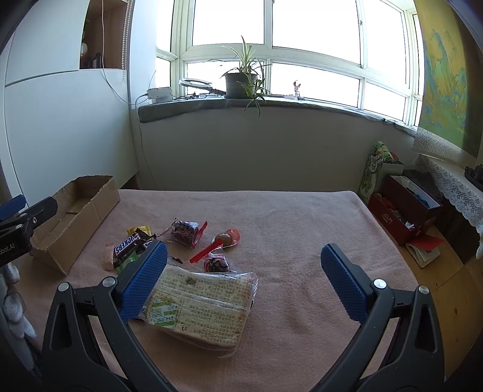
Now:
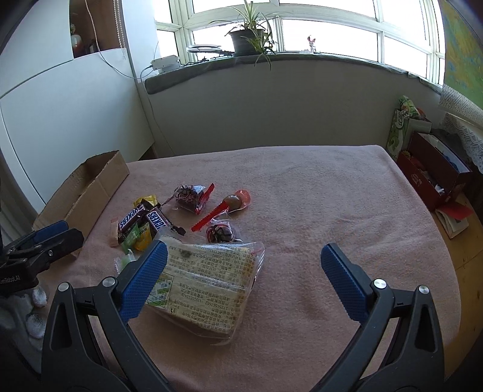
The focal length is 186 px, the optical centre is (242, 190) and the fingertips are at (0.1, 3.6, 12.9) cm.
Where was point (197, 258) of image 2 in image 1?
[205, 284]
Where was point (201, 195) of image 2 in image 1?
[196, 231]
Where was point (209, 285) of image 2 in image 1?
[217, 306]
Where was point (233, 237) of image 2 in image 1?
[229, 268]
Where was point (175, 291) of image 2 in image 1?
[185, 313]
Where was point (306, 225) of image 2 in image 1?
[288, 261]
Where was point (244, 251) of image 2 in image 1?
[244, 279]
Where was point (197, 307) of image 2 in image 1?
[206, 324]
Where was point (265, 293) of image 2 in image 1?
[258, 315]
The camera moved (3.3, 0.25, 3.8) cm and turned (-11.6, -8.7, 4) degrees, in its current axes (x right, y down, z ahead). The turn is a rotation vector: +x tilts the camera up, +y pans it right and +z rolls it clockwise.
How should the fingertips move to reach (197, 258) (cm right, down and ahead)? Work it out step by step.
Same point in image 1: (205, 284)
Lens distortion: large, but it has little effect on this depth
With the camera's turn undone = (205, 284) rotated by (11.6, 8.7, -4) degrees = (240, 241)
Shift in x = 240 - 197 = 43 px
Pixels from centre = 240 - 242 = -2 px
Depth = (focal length * move right - pixels from centre * move ahead) / shift = (186 * 3.3 - (-2) * 3.8) / 43 = (613.8 - (-7.6)) / 43 = 621.4 / 43 = 14.5 cm
Right of the camera ≈ -3.7 cm
Down from the camera ≈ 5.7 cm
From the fingertips = (right, down, depth) - fingertips = (-3.7, 5.7, 14.5) - (0.1, 3.6, 12.9) = (-3.8, 2.1, 1.6) cm
Between the fingers? no
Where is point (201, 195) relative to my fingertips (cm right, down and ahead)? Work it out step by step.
Same point in image 1: (196, 231)
Lens distortion: small
With the camera's turn undone = (196, 231) rotated by (11.6, 8.7, -4) degrees = (227, 194)
Shift in x = 227 - 201 = 26 px
Pixels from centre = 227 - 242 = -15 px
Depth = (focal length * move right - pixels from centre * move ahead) / shift = (186 * 3.3 - (-15) * 3.8) / 26 = (613.8 - (-57)) / 26 = 670.8 / 26 = 25.8 cm
Right of the camera ≈ -5.8 cm
Down from the camera ≈ 0.8 cm
From the fingertips = (right, down, depth) - fingertips = (-5.8, 0.8, 25.8) - (0.1, 3.6, 12.9) = (-5.9, -2.8, 12.9) cm
Between the fingers? no
